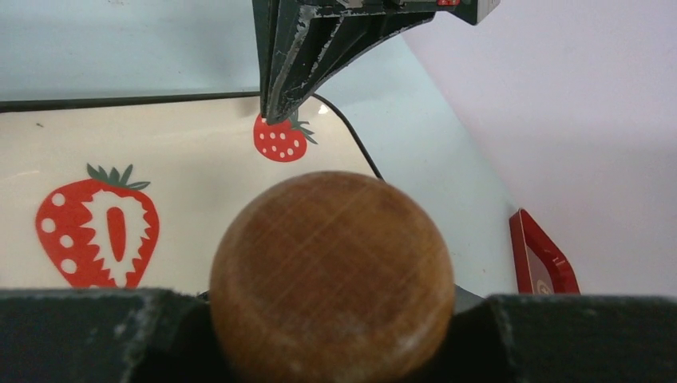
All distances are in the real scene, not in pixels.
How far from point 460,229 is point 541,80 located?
0.284 metres

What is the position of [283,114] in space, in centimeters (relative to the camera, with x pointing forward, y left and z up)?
(21.4, 3.6, 4.9)

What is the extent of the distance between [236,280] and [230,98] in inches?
7.54

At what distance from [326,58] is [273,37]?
34mm

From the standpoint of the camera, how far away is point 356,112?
1.185 feet

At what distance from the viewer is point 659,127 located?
17.97 inches

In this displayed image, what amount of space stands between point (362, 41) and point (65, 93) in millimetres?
161

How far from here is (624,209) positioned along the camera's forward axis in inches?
20.11

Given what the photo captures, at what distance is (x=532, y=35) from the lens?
19.27 inches

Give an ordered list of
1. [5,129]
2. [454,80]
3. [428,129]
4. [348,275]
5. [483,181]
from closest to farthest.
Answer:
[348,275], [5,129], [428,129], [483,181], [454,80]

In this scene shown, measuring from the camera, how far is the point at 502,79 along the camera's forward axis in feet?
1.736

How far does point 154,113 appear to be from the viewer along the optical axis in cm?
19.0

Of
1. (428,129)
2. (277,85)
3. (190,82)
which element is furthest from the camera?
(428,129)

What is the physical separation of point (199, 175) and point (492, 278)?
1.116ft

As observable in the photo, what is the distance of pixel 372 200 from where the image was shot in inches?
2.91

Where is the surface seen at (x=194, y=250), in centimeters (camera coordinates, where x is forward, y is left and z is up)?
(17.6, 7.6, -2.9)

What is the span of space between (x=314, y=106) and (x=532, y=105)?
39.5 cm

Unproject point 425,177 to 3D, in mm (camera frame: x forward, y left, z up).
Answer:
(398, -98, 18)

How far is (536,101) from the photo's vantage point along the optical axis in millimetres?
518

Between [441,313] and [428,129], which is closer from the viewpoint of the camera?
[441,313]

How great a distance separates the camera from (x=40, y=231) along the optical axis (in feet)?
0.451

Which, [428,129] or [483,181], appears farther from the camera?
[483,181]
